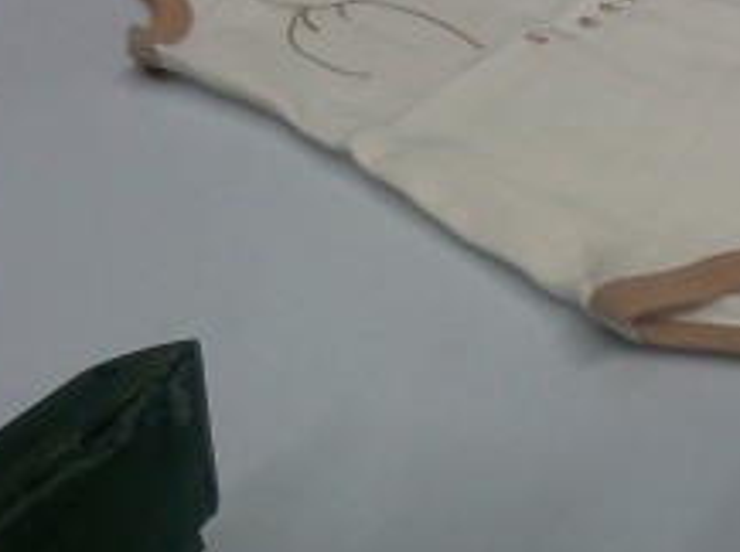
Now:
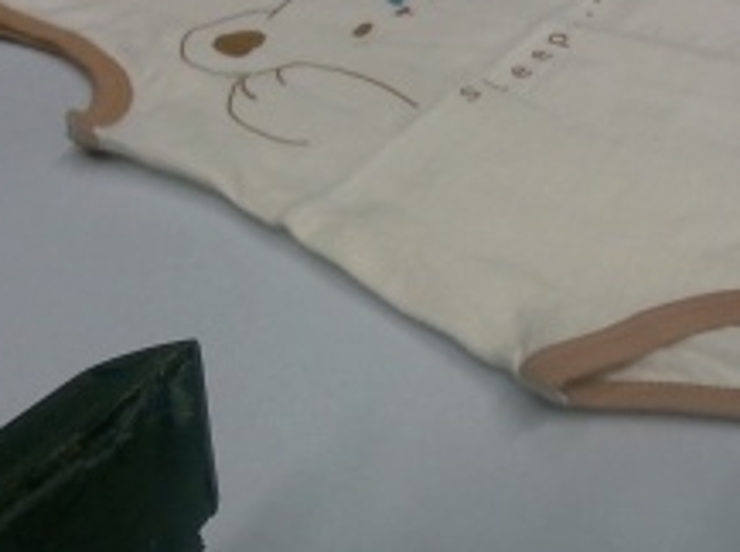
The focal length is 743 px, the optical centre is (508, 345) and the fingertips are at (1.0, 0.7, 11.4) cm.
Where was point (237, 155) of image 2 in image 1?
[298, 82]
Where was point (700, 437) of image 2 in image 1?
out of view
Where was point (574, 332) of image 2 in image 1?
[644, 270]
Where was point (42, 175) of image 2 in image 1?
[98, 91]
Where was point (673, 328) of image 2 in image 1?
out of view
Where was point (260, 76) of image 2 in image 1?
[322, 10]
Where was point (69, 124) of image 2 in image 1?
[130, 41]
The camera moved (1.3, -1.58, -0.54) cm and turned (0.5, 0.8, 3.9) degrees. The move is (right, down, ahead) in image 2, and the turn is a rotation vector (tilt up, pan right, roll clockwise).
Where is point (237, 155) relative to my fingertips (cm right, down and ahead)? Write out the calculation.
In image 1: (298, 82)
Lens distortion: small
With the camera's turn undone = (298, 82) rotated by (-0.5, -0.8, -3.9) degrees = (270, 103)
Parallax in y = 103 − 155 = -52 px
Pixels from centre = 103 − 345 = -242 px
Depth = (focal length × move down − pixels from centre × move ahead) ÷ parallax = (743 × (-1.58) − (-242) × (-0.54)) ÷ (-52) = (-1173.94 − 130.68) ÷ (-52) = -1304.62 ÷ (-52) = 25.1 cm
Right of the camera = (x − centre x) × depth ÷ focal length = (237 − 508) × 25.1 ÷ 743 = -9.2 cm
Down from the camera = (y − centre y) × depth ÷ focal length = (155 − 345) × 25.1 ÷ 743 = -6.4 cm
Offset = (right, down, depth) − fingertips = (-9.2, -6.4, 25.1) − (1.0, 0.7, 11.4) = (-10.2, -7.1, 13.7) cm
Between the fingers? no
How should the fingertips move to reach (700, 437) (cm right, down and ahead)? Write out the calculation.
In image 1: out of view, so can't triangulate
Estimated depth ≈ 17.5 cm
Right of the camera = (x − centre x) × depth ÷ focal length = (700 − 508) × 17.5 ÷ 743 = 4.5 cm
Down from the camera = (y − centre y) × depth ÷ focal length = (437 − 345) × 17.5 ÷ 743 = 2.2 cm
Offset = (right, down, depth) − fingertips = (4.5, 2.2, 17.5) − (1.0, 0.7, 11.4) = (3.5, 1.5, 6.1) cm
Between the fingers? no
